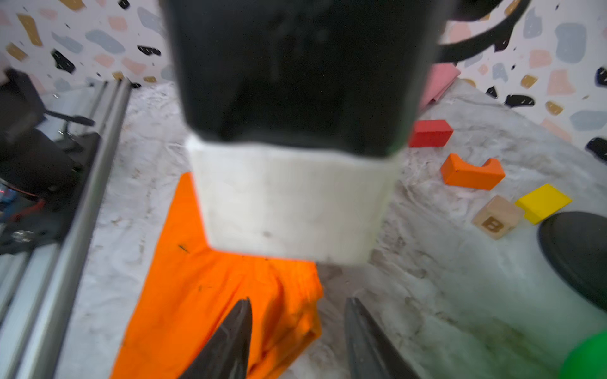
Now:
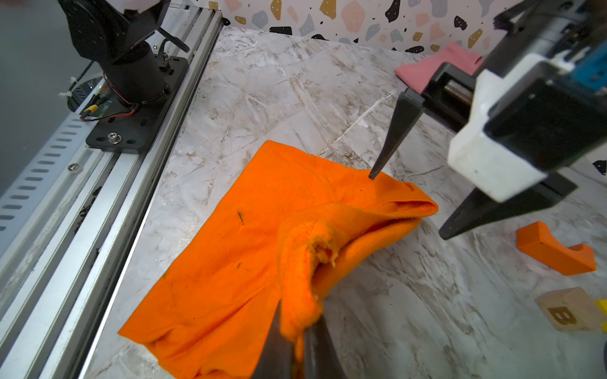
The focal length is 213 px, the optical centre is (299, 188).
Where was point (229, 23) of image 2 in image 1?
[139, 85]
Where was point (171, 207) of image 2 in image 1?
[102, 281]
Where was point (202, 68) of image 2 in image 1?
[116, 135]
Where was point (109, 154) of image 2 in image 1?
[21, 255]
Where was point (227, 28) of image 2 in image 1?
[137, 91]
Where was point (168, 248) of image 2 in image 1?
[105, 325]
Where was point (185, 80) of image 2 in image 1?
[98, 151]
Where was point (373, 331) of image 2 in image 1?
[335, 315]
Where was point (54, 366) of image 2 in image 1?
out of view
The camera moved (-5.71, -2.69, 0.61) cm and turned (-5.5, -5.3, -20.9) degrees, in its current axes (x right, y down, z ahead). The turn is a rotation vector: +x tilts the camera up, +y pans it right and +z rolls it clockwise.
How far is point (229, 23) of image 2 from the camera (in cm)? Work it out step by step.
Match in image 1: (139, 85)
Lens distortion: small, but non-square pixels can throw off triangulation
Depth by eye: about 51.7 cm
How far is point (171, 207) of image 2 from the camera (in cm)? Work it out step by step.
Match in image 1: (102, 281)
Lens distortion: small
With the camera's turn undone = (102, 281) rotated by (5.5, 5.3, 20.9) degrees = (125, 187)
Shift in x = 125 - 171 = -46 px
Pixels from centre = 125 - 299 = -174 px
Depth = (focal length * move right - pixels from centre * move ahead) / shift = (213 * (-5.71) - (-174) * 0.61) / (-46) = (-1216.23 - (-106.14)) / (-46) = -1110.09 / (-46) = 24.1 cm
